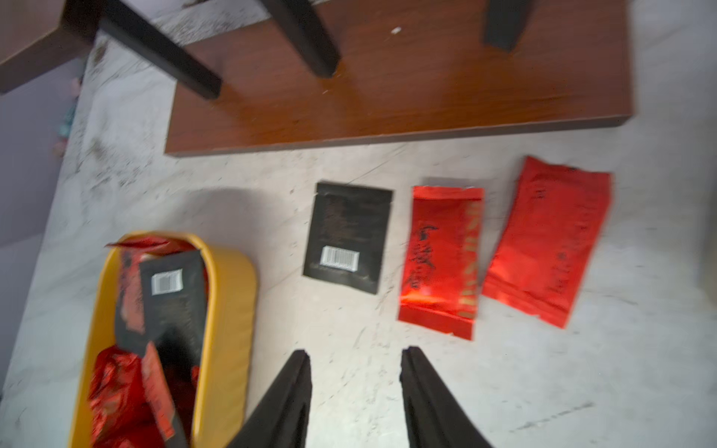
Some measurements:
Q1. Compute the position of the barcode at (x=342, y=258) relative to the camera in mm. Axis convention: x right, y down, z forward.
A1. (-11, 35, 233)

